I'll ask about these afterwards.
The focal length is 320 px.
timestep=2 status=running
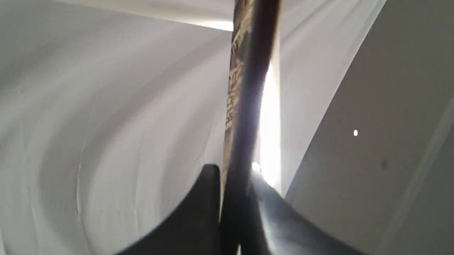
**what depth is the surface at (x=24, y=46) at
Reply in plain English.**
Somewhere near 1.15 m.

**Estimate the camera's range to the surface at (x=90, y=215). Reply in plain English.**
Close to 1.45 m.

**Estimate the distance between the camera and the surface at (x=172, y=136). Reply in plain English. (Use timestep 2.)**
1.40 m.

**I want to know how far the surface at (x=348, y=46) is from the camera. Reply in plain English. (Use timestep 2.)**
1.37 m or so.

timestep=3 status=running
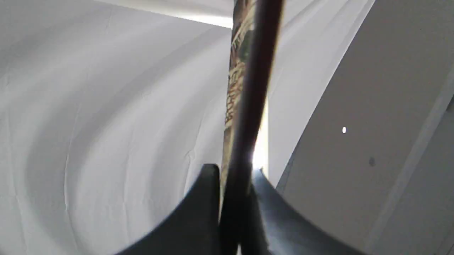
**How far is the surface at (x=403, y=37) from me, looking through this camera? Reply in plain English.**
It's roughly 2.70 m from the lens.

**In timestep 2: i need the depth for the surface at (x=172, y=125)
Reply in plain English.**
I'd estimate 1.39 m.

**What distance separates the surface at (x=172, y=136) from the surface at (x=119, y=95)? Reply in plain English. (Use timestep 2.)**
Estimated: 0.29 m.

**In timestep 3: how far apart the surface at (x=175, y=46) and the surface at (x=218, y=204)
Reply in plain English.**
Close to 1.23 m.

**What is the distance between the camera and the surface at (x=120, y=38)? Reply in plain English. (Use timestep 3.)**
The surface at (x=120, y=38) sits about 1.20 m away.

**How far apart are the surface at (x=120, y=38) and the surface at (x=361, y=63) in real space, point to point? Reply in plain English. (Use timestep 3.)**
Somewhere around 2.17 m.

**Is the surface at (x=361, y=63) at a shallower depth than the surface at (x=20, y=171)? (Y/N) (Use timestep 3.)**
N

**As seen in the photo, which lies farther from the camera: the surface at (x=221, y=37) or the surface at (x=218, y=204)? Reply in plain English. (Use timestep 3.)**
Farther: the surface at (x=221, y=37)

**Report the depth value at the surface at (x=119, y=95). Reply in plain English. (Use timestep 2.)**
Around 1.28 m.

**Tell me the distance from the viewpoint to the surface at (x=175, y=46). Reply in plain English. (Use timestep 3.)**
It's 1.28 m away.

